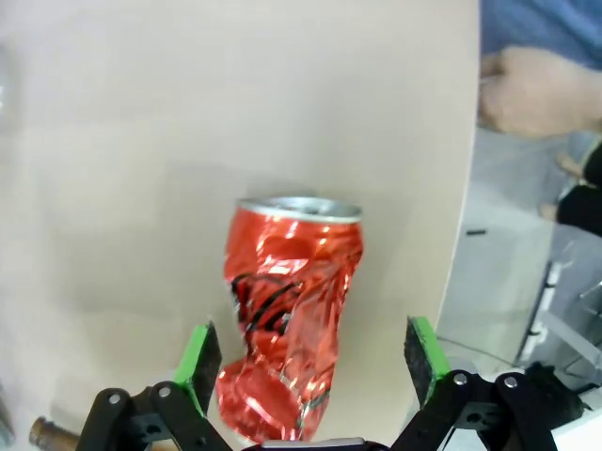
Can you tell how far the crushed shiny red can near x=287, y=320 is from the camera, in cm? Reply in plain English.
The depth is 12.2 centimeters.
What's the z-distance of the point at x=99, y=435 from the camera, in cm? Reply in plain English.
Close to 6.8 centimeters.
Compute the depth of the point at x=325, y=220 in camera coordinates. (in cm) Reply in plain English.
Close to 11.2 centimeters.
